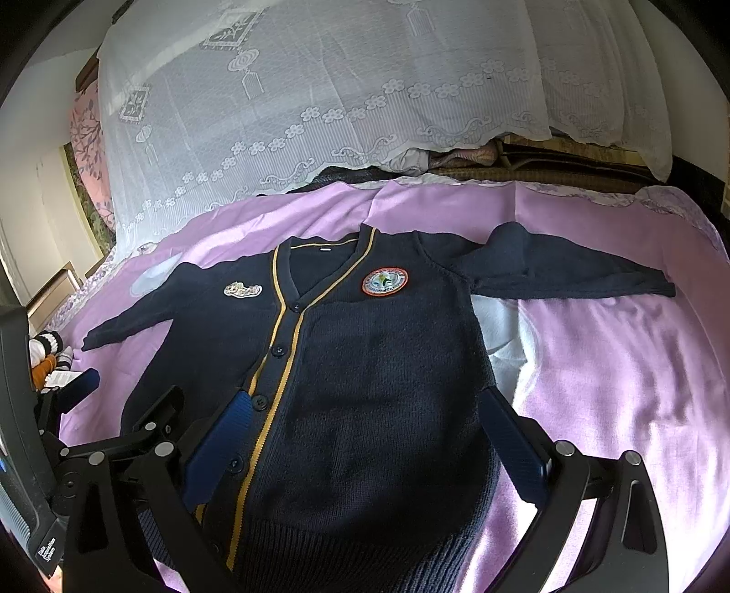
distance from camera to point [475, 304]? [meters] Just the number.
0.252

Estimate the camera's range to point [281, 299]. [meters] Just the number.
0.311

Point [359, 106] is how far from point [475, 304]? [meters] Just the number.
0.563

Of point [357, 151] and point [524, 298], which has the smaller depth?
point [524, 298]

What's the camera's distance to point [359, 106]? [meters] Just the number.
0.534

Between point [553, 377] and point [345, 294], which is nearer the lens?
point [553, 377]

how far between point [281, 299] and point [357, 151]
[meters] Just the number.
0.493

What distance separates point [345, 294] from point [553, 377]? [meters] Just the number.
0.219

